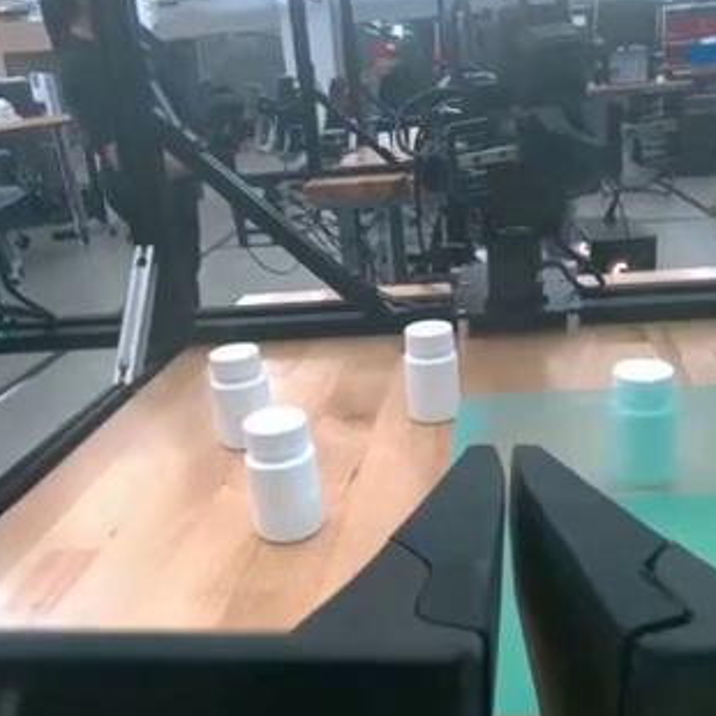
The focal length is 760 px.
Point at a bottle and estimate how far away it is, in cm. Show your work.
Location: (435, 391)
Endpoints: (431, 322), (431, 423)
Apparent span = 423 - 322 = 101 px
Physical span ≈ 7.6 cm
Distance from the camera = focal length · physical span / apparent span = 760 · 7.6 / 101 = 57.2 cm
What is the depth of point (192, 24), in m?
3.163
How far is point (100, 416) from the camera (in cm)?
63.0
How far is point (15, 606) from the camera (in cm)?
39.3
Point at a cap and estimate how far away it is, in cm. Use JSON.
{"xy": [428, 333], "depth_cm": 54.9}
